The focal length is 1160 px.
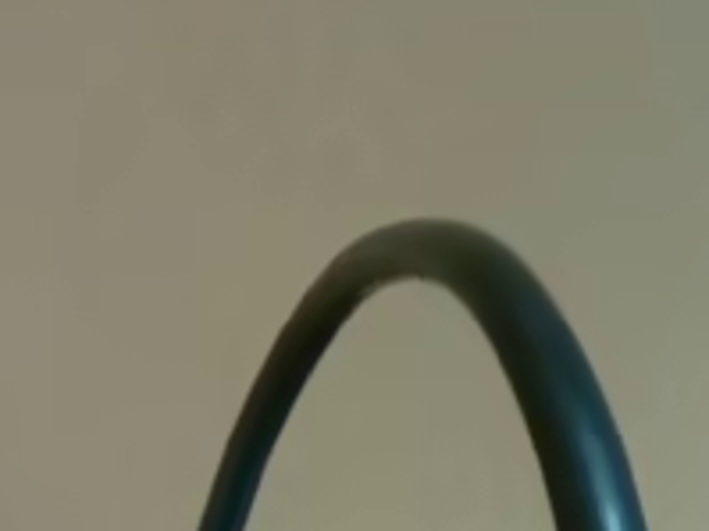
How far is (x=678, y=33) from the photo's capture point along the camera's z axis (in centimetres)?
41.3

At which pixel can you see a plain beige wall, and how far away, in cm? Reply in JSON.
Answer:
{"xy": [48, 108], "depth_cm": 40.0}

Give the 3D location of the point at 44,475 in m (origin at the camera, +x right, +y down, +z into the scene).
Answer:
(-0.120, 0.086, 0.503)

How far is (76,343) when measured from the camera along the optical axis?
1.521 ft

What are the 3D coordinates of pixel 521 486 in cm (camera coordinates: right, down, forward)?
(8.2, 10.9, 56.9)

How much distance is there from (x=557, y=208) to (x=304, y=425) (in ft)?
0.48

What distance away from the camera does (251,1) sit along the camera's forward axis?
0.39m

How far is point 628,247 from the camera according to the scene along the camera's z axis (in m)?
0.48

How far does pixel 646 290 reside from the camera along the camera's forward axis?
0.49 meters

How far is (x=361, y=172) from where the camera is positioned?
0.43m

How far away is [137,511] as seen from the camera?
0.53 meters

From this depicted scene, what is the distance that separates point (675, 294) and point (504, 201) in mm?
101

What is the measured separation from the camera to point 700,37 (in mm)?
417
